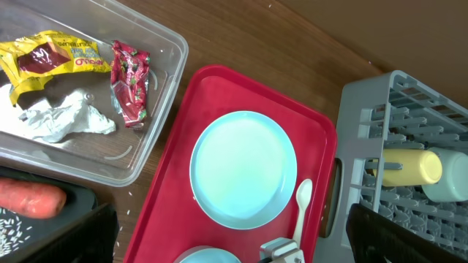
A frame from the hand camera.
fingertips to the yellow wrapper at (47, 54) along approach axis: 20.9cm.
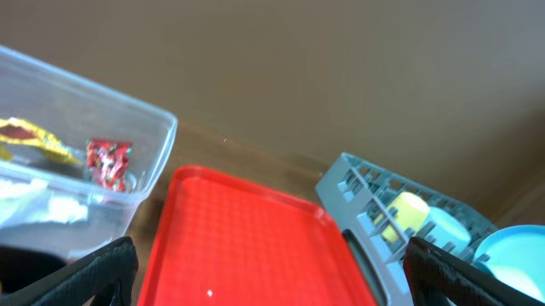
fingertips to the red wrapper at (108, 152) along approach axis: 25.3cm.
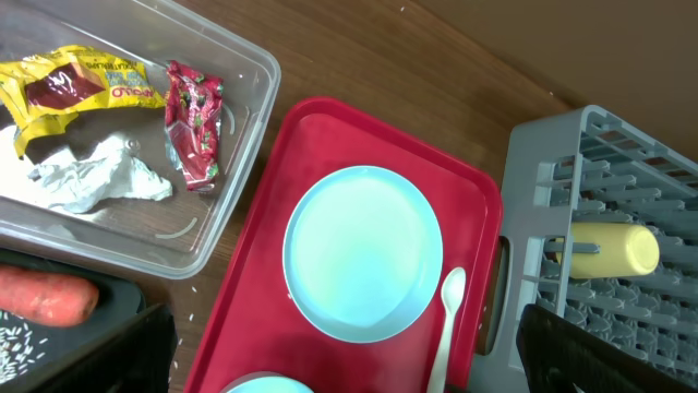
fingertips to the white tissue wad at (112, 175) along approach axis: 20.0cm.
